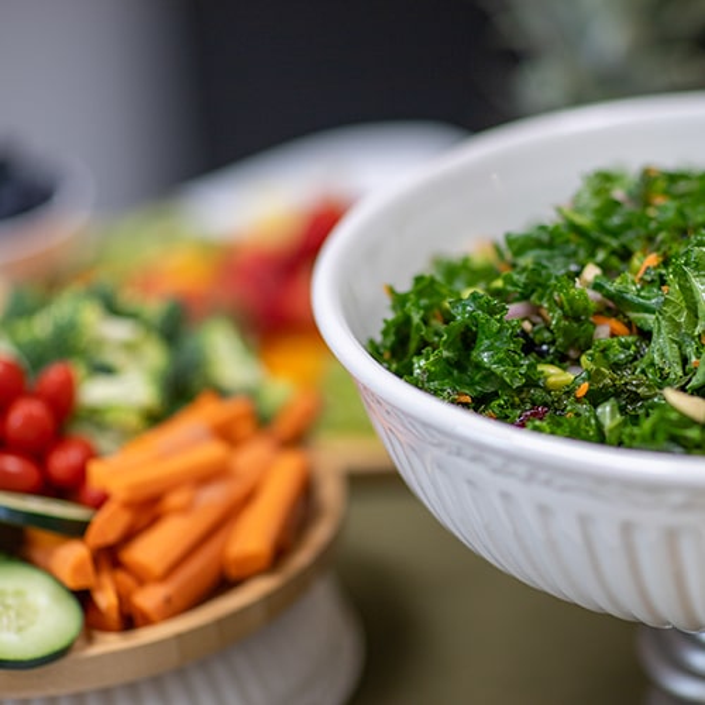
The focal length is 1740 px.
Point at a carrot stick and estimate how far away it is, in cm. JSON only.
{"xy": [179, 434], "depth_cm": 74.0}
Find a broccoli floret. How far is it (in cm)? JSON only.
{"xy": [222, 367], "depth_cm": 83.5}
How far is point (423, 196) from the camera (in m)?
0.72
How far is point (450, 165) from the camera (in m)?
0.73
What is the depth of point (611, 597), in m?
0.60
